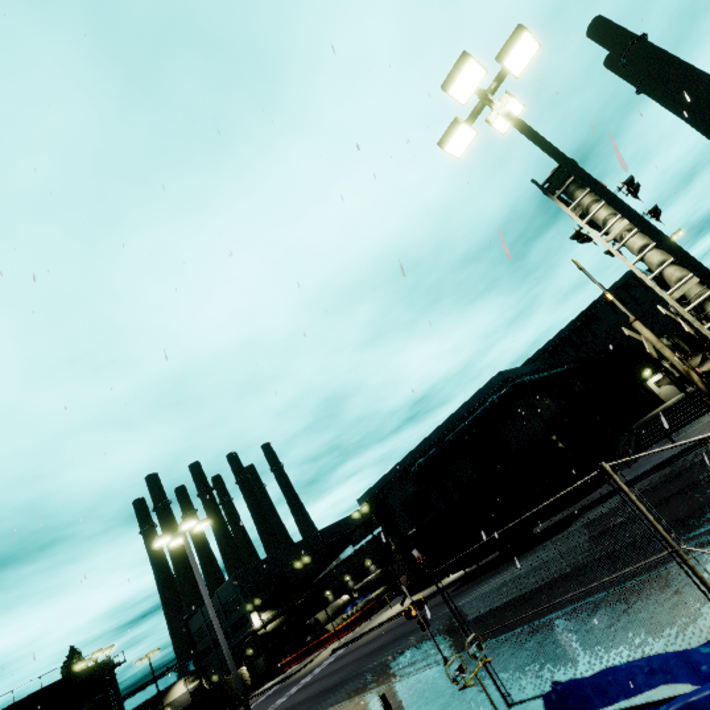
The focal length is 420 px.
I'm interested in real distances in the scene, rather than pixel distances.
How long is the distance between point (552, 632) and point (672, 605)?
3844 millimetres

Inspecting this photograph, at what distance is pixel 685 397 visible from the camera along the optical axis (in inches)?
1243

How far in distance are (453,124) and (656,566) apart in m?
12.9

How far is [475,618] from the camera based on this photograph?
19.5m

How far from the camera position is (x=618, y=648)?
8.51m

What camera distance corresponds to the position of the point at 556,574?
17.5 meters

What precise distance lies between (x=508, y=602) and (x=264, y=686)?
180ft

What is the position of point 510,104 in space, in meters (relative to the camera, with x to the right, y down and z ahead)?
(3.30, -5.28, 8.70)

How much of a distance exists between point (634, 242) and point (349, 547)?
75466 mm

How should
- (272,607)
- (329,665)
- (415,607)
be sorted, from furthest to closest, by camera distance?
(272,607) > (329,665) > (415,607)

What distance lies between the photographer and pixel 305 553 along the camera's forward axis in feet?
245

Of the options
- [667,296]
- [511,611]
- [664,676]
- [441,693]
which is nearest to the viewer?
[664,676]

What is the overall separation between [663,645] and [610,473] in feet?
11.0

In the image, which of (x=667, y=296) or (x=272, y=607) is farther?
(x=272, y=607)

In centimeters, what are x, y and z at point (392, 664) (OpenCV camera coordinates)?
(201, 1593, 2195)

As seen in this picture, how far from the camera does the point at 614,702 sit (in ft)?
23.1

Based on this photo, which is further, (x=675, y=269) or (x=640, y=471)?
(x=640, y=471)

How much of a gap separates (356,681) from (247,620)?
161 feet

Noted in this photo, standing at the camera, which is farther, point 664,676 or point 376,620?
point 376,620

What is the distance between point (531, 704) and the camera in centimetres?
879

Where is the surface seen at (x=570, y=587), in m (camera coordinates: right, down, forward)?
(7.68, 8.24, 14.78)

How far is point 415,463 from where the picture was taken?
41.2 metres

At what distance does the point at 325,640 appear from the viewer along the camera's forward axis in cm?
5311
